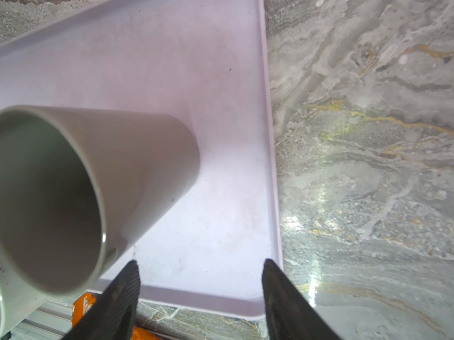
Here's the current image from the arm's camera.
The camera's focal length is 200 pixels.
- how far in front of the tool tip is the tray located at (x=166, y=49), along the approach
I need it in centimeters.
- 13.3 cm
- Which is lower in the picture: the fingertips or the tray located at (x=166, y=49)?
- the fingertips
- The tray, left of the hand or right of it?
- left
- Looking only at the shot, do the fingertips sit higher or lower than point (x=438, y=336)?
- higher
